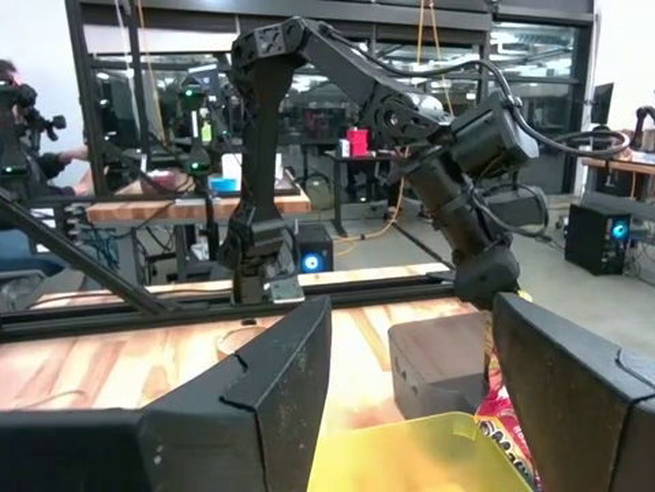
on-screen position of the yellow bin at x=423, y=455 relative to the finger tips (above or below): below
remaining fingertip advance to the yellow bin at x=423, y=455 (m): 0.19
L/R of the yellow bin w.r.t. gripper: right
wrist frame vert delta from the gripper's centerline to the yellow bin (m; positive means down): 0.24
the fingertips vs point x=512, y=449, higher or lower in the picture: higher
